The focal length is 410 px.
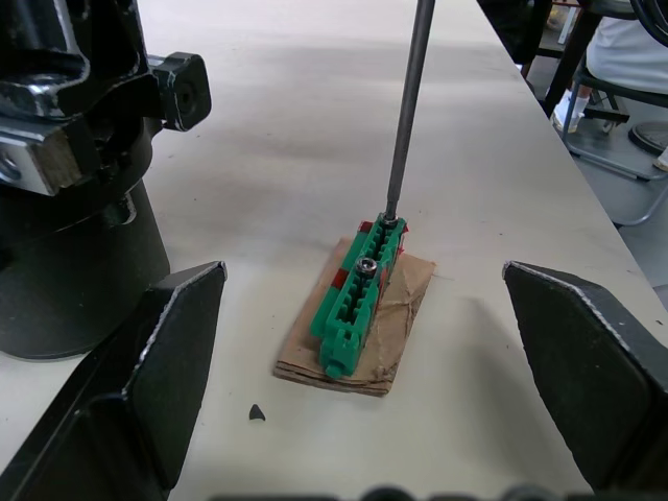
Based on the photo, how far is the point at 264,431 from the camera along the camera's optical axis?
8.8 centimetres

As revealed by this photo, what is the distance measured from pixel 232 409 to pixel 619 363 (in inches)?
2.93

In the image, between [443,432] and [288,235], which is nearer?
[443,432]

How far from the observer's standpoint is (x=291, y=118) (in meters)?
0.200

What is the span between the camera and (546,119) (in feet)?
0.701

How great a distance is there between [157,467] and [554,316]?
7.4 cm

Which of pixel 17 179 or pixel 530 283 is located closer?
pixel 17 179

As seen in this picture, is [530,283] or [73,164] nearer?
[73,164]

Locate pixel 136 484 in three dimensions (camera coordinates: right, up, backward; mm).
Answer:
(-29, -36, -61)

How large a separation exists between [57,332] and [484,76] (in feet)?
0.853

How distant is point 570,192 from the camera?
6.35 inches

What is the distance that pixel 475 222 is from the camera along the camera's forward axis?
0.471 ft

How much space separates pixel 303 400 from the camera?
9.3 centimetres

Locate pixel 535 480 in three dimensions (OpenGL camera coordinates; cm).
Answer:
(4.0, -4.6, -8.1)

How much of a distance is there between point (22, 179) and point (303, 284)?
0.240 ft

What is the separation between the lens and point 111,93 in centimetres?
7.1

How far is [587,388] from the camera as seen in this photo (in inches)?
2.70

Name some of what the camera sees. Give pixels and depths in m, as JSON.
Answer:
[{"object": "small green block", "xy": [357, 299], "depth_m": 0.100}]
